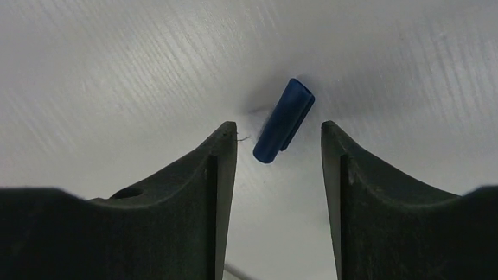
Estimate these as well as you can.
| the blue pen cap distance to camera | 0.15 meters |
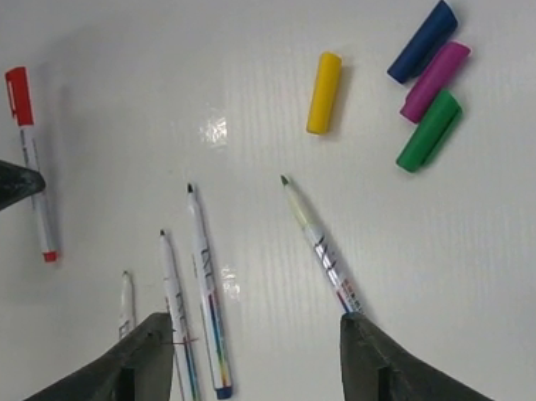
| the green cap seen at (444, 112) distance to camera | 0.27 meters |
